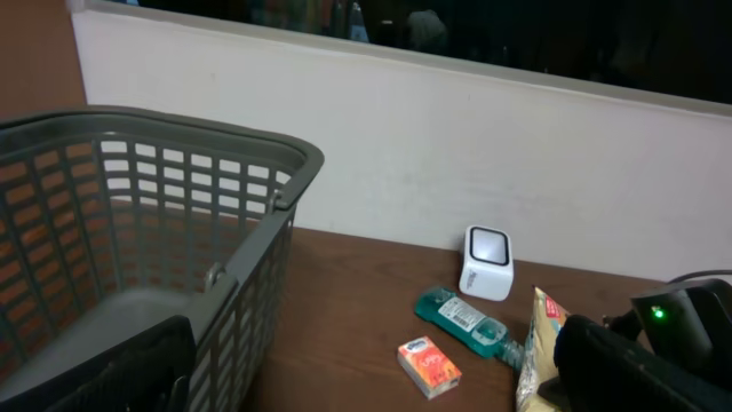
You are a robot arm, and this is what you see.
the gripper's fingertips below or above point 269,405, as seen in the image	above
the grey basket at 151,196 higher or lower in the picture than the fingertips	higher
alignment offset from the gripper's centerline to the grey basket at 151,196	263 mm to the left and 114 mm down
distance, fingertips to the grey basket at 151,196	442 mm
